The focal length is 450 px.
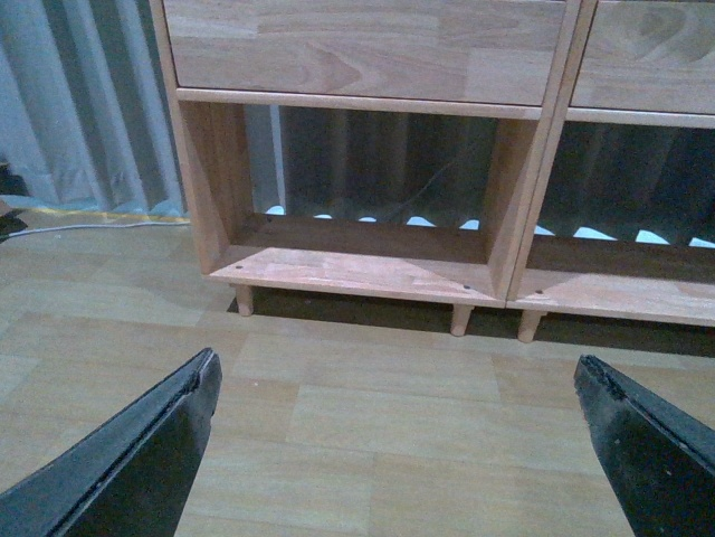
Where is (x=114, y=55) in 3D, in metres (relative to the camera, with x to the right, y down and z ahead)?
(-0.568, -0.513, 1.033)

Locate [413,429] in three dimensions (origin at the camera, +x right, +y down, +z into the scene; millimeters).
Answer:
(95, 258, 746)

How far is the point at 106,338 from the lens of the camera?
2.971ft

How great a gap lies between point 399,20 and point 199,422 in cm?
63.2

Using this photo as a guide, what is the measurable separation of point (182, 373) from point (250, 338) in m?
0.860

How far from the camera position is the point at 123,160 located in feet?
4.079

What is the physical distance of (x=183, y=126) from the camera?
72.3 cm

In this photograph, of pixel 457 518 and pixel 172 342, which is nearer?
pixel 457 518

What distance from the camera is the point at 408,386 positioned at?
82.5 cm

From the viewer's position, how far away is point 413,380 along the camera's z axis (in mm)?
837

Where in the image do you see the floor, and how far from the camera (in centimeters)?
(369, 425), 75.0 centimeters

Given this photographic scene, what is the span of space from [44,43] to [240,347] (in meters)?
0.900

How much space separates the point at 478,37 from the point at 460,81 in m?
0.058

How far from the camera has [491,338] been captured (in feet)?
3.088

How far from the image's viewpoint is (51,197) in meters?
1.356

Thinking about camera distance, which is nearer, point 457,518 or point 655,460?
point 655,460

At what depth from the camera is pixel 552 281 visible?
34.95 inches
